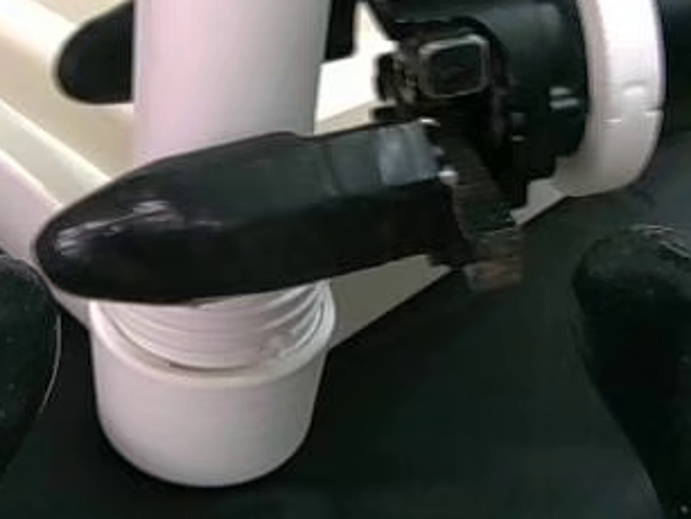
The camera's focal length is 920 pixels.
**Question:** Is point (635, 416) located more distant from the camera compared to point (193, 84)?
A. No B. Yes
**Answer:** A. No

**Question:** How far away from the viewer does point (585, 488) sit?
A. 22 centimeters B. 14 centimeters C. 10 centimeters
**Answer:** A. 22 centimeters

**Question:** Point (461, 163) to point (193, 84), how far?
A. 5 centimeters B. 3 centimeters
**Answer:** A. 5 centimeters

